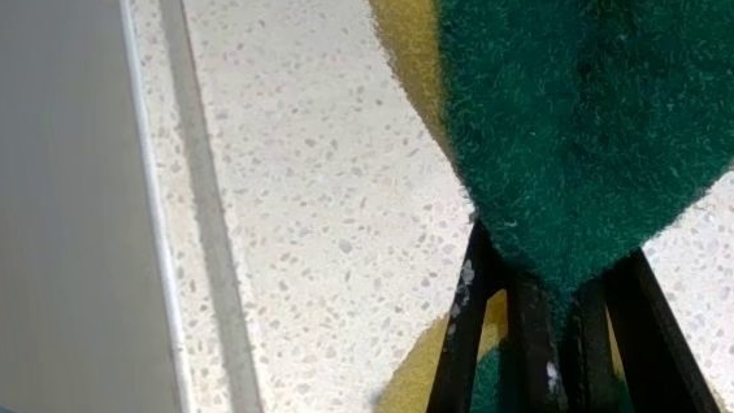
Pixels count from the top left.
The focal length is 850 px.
What's the camera depth reading for the surface at (350,55)?
Answer: 389 mm
I wonder if the surface at (34,291) is further away from the camera than the surface at (300,194). Answer yes or no.
Answer: no
nearer the camera? the surface at (240,250) or the surface at (124,311)
Answer: the surface at (124,311)
Distance from the surface at (318,129) to the surface at (34,291)?
Answer: 192 mm
How far do you reckon the surface at (300,194) is from the surface at (124,311)?
Answer: 125 mm
